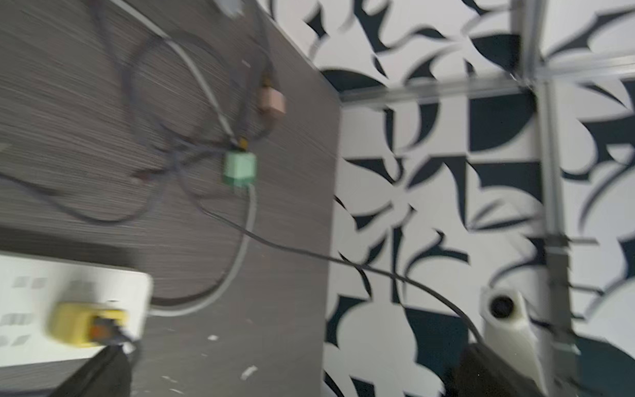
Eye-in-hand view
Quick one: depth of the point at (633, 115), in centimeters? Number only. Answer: 68.1
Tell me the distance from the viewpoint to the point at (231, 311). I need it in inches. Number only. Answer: 20.6
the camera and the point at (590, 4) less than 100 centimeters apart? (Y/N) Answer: Y
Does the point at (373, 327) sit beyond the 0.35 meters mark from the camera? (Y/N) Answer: Y
